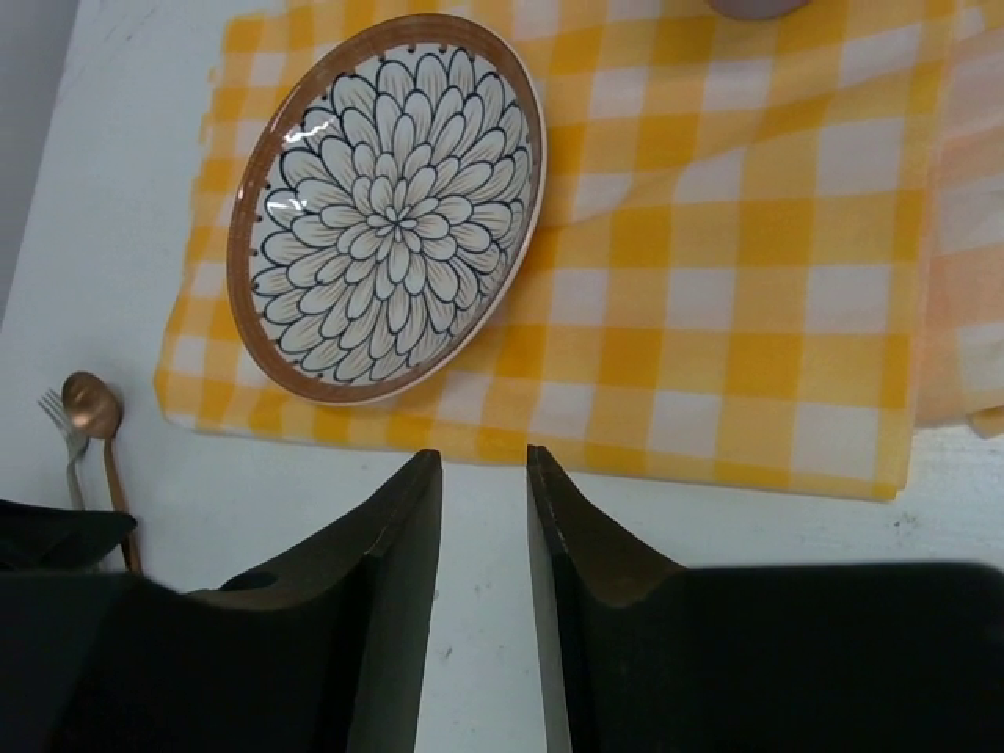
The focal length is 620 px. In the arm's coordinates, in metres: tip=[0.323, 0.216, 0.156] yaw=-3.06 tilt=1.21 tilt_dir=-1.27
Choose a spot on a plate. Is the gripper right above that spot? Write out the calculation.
Plate: at (385, 204)
Going straight down, the gripper lands at: (646, 500)
Gap right in the image ≈ -0.128 m
Gap up in the image ≈ 0.165 m
Image right, in the arm's axes = (cos(yaw), sin(yaw)) = (cos(-3.06), sin(-3.06)) = (-0.997, -0.082)
Image up, in the arm's axes = (-sin(yaw), cos(yaw)) = (0.082, -0.997)
Move = gap right × image right + gap up × image up = -0.128 × (-0.997, -0.082) + 0.165 × (0.082, -0.997) = (0.141, -0.154) m
Target = tip + move = (0.323, 0.216) + (0.141, -0.154) = (0.464, 0.062) m
Length of the move = √(0.141² + (-0.154)²) = 0.209 m
Lined up (within 0.02 m)? 0.209 ≥ 0.02, so no
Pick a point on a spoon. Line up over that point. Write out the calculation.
Spoon: at (94, 411)
Going straight down, the gripper lands at: (646, 500)
Gap right in the image ≈ -0.390 m
Gap up in the image ≈ 0.080 m
Image right, in the arm's axes = (cos(yaw), sin(yaw)) = (cos(-3.06), sin(-3.06)) = (-0.997, -0.082)
Image up, in the arm's axes = (-sin(yaw), cos(yaw)) = (0.082, -0.997)
Move = gap right × image right + gap up × image up = -0.390 × (-0.997, -0.082) + 0.080 × (0.082, -0.997) = (0.395, -0.048) m
Target = tip + move = (0.323, 0.216) + (0.395, -0.048) = (0.718, 0.168) m
Length of the move = √(0.395² + (-0.048)²) = 0.398 m
Lined up before moving (within 0.02 m)? 0.398 ≥ 0.02, so no
